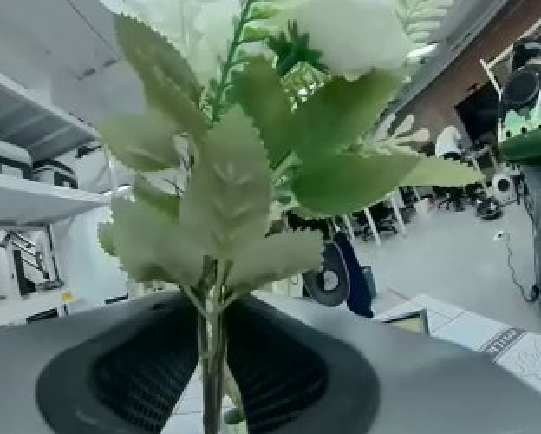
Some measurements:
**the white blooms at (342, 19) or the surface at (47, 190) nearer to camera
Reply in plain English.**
Of the white blooms at (342, 19) and the surface at (47, 190), the shallower in depth is the white blooms at (342, 19).

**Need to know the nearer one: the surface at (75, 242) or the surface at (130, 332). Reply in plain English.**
From the camera's viewpoint, the closer of the surface at (75, 242) and the surface at (130, 332) is the surface at (130, 332).

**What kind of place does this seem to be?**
A workshop or lab room

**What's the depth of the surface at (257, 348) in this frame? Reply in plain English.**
The surface at (257, 348) lies at roughly 89 millimeters from the camera.

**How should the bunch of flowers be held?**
Grip it gently by the stems, so the leaves and petals don't get bent.

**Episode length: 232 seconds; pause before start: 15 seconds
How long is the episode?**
232 seconds

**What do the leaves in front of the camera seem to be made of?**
They look like artificial leaves made of fabric or plastic.

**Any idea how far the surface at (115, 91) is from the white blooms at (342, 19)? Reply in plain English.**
The straight-line distance between the surface at (115, 91) and the white blooms at (342, 19) is 2977 millimeters.

